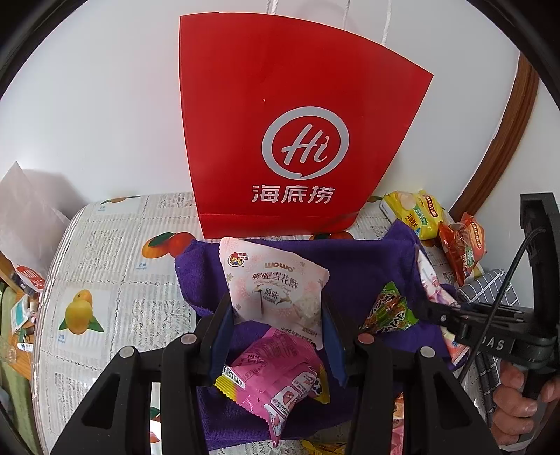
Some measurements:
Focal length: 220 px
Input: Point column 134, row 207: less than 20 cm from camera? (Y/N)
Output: N.
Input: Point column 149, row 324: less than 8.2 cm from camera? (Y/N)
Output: N.
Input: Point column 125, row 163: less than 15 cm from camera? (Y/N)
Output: N.
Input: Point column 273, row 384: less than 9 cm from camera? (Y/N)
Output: N.
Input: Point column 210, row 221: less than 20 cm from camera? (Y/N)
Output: N.
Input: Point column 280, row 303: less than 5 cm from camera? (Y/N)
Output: N.
